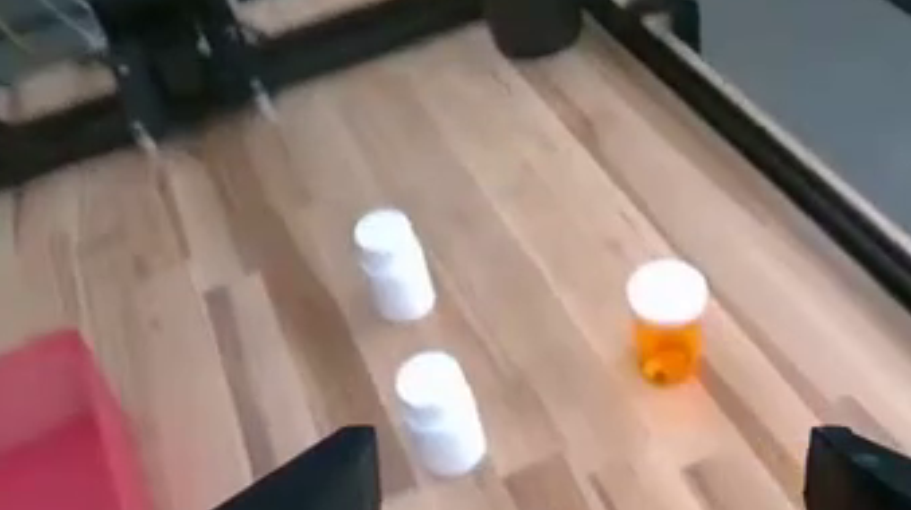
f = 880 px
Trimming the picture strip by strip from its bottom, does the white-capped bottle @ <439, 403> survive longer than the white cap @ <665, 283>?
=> no
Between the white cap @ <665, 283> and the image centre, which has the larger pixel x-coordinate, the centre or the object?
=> the object
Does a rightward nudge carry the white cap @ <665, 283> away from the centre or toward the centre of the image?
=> away from the centre
